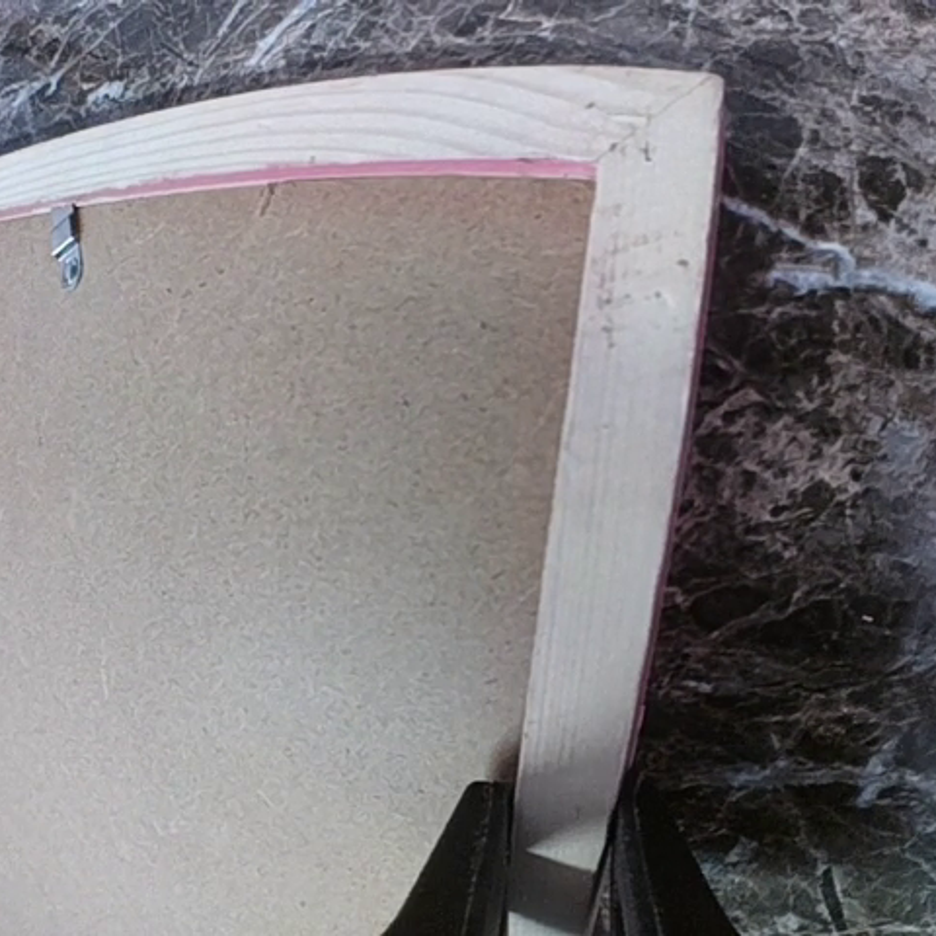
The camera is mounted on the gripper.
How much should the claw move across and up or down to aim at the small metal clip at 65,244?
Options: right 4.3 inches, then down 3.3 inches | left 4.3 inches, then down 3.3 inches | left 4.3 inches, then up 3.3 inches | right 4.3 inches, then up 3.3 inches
left 4.3 inches, then up 3.3 inches

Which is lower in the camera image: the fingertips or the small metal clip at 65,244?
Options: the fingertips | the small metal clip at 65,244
the fingertips

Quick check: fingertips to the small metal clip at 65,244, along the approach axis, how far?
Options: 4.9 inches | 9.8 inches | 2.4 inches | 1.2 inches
2.4 inches

